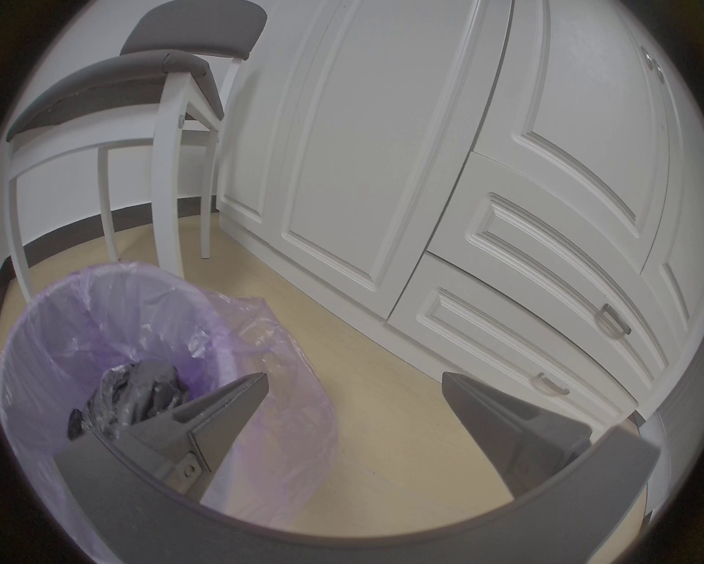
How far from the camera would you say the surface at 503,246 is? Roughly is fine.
Approx. 25 cm

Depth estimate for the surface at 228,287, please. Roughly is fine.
Approx. 46 cm

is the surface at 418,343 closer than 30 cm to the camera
No

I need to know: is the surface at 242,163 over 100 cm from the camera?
No

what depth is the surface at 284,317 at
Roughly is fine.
Approx. 44 cm

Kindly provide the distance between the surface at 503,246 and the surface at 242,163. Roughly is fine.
Approx. 73 cm

